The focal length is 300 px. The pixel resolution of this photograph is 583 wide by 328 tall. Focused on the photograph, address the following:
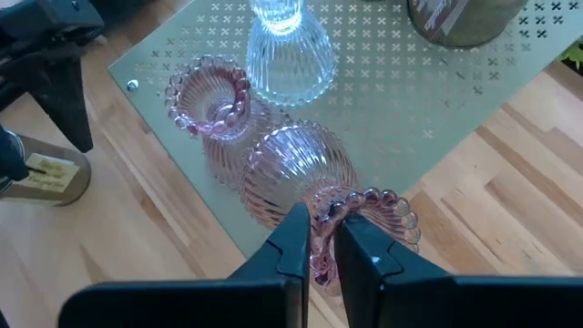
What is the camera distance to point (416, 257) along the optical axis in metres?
0.066

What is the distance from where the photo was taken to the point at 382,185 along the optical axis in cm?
20.2

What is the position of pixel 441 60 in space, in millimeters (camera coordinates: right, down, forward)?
(106, -77, 217)

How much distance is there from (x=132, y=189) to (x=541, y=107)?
0.518 m

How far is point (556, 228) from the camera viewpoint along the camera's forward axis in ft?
1.060

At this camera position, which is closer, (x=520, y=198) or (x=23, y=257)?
(x=520, y=198)

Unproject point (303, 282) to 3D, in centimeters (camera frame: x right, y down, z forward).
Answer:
(0.1, 2.4, 6.0)

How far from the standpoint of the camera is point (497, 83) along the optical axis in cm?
20.9

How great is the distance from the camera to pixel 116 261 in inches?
14.33

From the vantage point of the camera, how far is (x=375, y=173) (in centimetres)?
20.4

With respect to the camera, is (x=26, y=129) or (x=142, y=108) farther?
(x=26, y=129)

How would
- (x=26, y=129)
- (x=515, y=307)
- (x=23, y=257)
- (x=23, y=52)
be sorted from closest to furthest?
(x=515, y=307)
(x=23, y=52)
(x=23, y=257)
(x=26, y=129)

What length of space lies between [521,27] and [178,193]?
0.380 metres

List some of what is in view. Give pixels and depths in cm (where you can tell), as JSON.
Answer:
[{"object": "perforated board", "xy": [437, 101], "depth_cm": 21.1}, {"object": "tilted pink holder", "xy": [296, 173]}, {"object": "clear glass holder", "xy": [287, 58]}]

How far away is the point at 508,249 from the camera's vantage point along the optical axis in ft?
1.062

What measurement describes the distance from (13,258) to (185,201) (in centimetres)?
23.8

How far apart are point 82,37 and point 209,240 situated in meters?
0.240

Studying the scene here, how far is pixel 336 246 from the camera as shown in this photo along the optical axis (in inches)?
3.54
